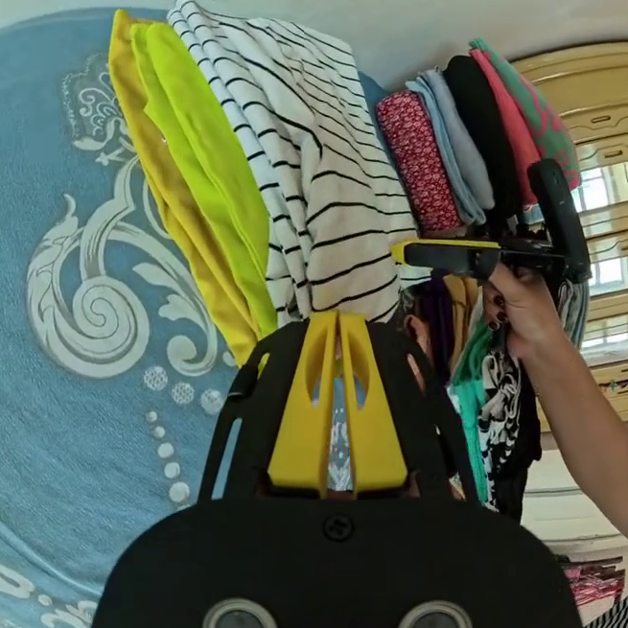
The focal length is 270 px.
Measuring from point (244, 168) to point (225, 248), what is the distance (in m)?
0.076

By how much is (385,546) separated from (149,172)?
1.002ft

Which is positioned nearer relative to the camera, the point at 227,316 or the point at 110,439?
the point at 110,439

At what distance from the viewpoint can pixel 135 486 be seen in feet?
0.550

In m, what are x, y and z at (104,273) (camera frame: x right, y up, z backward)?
(-0.174, 0.034, -0.184)

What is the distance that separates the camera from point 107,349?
0.178 metres

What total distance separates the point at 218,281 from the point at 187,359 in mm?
76

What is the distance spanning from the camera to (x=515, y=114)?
496mm

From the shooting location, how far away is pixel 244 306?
246mm

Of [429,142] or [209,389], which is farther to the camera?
[429,142]

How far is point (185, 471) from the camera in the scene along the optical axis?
7.93 inches

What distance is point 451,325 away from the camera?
0.527m

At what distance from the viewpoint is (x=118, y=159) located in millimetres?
197

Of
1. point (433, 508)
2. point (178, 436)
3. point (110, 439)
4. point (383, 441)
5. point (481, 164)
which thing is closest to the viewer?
point (433, 508)

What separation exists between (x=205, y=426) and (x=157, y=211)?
8.08 inches

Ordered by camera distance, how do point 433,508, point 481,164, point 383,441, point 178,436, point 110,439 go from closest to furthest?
point 433,508 < point 383,441 < point 110,439 < point 178,436 < point 481,164

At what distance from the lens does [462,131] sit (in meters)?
0.590

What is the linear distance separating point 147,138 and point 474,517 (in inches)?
13.55

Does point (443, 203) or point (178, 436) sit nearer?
point (178, 436)

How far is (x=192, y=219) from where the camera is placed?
0.230 m

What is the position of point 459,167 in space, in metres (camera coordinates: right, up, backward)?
(0.409, 0.427, -0.637)

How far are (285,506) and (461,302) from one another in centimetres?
60.5

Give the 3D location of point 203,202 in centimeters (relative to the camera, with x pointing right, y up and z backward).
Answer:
(-10.0, 10.0, -22.2)
